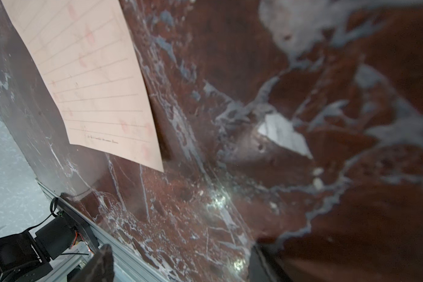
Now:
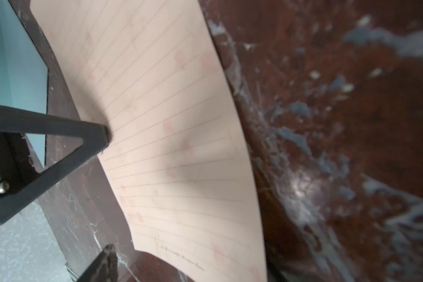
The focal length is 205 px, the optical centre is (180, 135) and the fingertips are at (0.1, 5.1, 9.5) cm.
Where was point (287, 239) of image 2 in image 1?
[168, 137]
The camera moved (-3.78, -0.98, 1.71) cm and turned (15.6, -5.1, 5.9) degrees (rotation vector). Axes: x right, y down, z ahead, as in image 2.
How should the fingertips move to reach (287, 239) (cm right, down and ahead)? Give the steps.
Same point in image 1: (168, 137)
Lens distortion: small
Corrected for the turn = (168, 137) rotated by (-15.6, 5.1, -5.9) degrees = (189, 195)
Shift in x = 189 − 287 = -98 px
Pixels from centre = 189 − 180 = 9 px
Depth = (focal length × move right − pixels from centre × move ahead) / shift = (205 × (-3.78) − 9 × 1.71) / (-98) = (-774.9 − 15.39) / (-98) = -790.29 / (-98) = 8.1 cm
Right of the camera ≈ 4.2 cm
Down from the camera ≈ 3.8 cm
From the fingertips = (right, down, depth) − fingertips = (4.2, 3.8, 8.1) − (0.1, 5.1, 9.5) = (4.1, -1.3, -1.4) cm
Would the fingertips close on that exact spot? maybe
